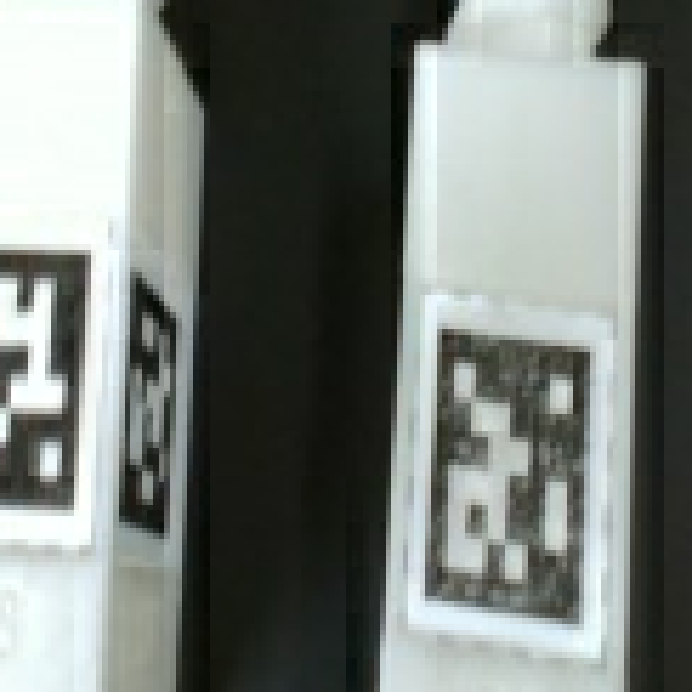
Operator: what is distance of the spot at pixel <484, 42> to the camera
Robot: About 12.3 centimeters.
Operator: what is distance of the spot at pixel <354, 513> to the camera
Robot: Around 14.4 centimeters.
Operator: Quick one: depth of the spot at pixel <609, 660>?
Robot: The camera is 10.8 centimeters from the spot at pixel <609, 660>.
